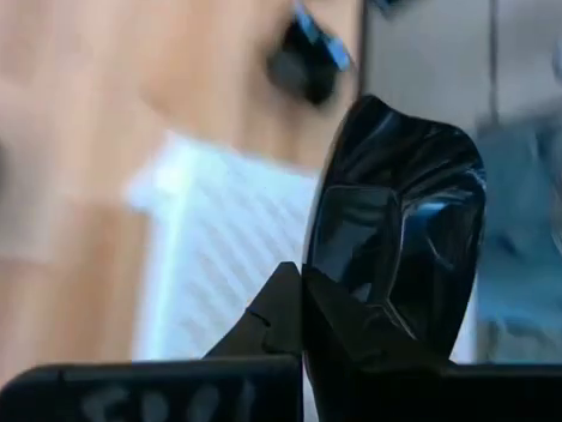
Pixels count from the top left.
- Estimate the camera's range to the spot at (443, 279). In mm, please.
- 141 millimeters.
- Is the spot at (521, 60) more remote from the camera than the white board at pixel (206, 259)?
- Yes.
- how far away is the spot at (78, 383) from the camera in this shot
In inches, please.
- 1.4 inches.
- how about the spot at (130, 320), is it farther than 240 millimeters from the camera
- Yes.
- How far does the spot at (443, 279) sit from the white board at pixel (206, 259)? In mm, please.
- 104 millimeters.
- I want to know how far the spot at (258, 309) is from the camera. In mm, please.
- 77 millimeters.
